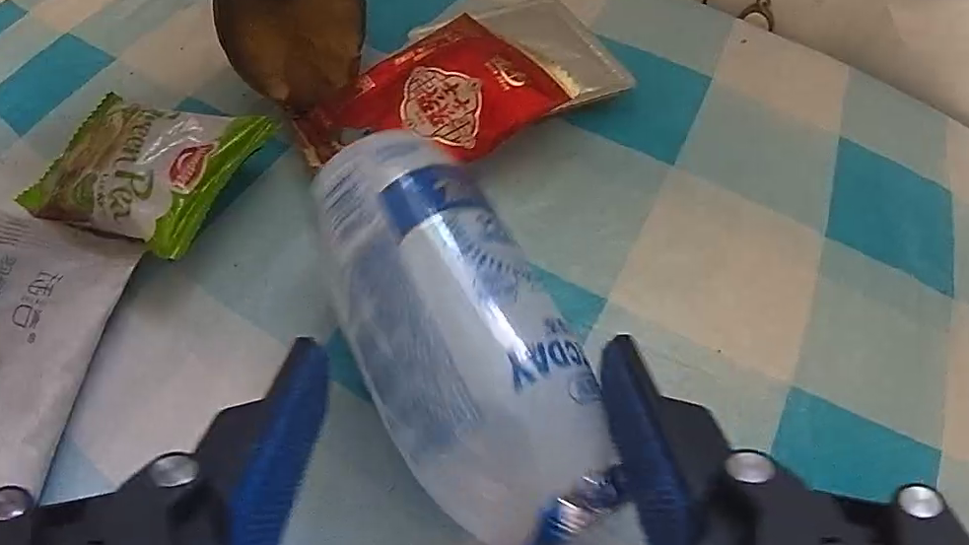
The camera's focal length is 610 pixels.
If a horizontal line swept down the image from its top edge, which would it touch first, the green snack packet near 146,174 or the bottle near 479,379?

The green snack packet

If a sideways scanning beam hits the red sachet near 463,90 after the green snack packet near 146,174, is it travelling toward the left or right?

Right

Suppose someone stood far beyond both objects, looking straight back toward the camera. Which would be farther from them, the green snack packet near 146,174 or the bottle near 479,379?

The bottle

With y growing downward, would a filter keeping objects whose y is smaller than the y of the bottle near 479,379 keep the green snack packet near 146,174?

Yes

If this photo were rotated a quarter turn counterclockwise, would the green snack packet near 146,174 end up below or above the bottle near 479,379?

Below

